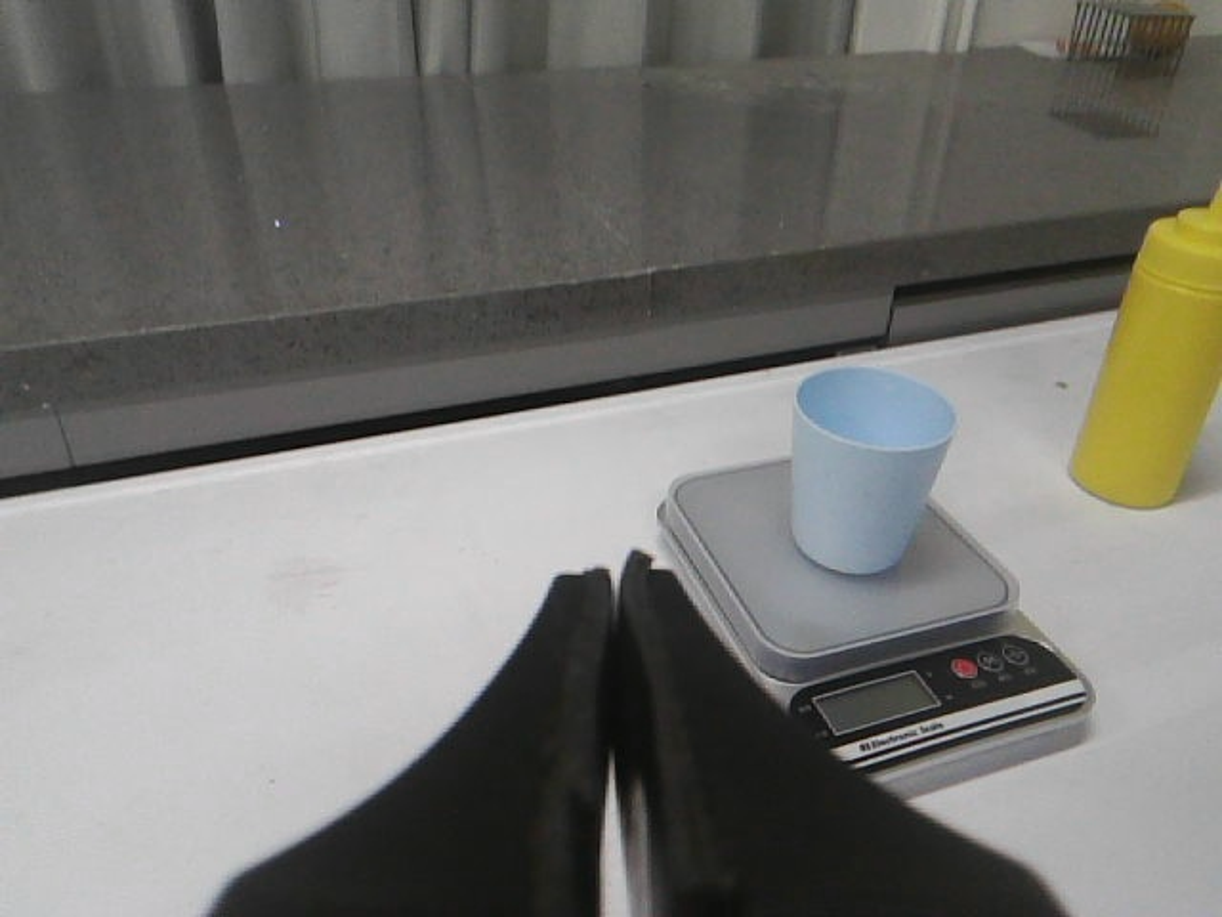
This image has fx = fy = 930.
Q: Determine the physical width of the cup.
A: 7 cm wide.
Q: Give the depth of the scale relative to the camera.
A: About 44 cm.
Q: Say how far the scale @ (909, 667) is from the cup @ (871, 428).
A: Around 12 cm, point to point.
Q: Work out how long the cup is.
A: 10 cm end to end.
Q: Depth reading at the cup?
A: The depth is 48 cm.
